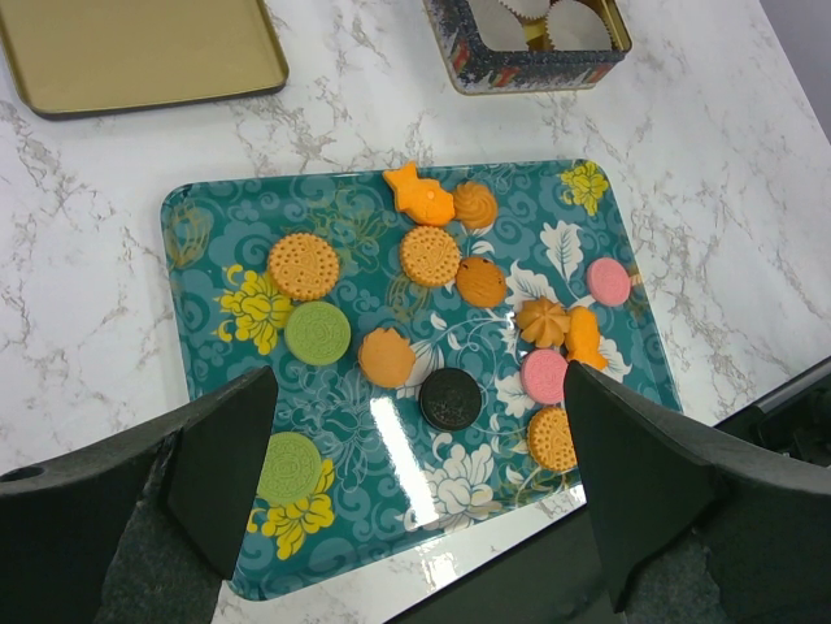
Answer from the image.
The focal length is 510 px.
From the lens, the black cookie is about thirty-six centimetres away.
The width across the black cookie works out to five centimetres.
